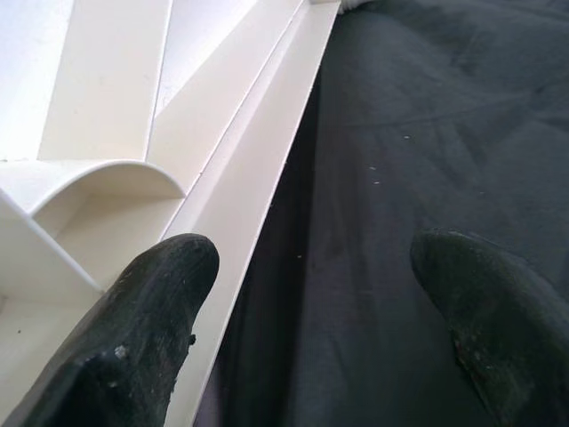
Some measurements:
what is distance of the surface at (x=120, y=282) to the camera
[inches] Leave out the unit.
3
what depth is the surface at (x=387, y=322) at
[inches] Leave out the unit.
5
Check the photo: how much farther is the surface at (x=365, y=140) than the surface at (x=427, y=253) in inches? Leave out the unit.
5
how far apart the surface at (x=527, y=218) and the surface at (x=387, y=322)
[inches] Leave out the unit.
3
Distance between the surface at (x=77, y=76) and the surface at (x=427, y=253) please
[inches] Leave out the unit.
5
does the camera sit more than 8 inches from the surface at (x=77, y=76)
no
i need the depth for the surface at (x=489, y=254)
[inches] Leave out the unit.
3
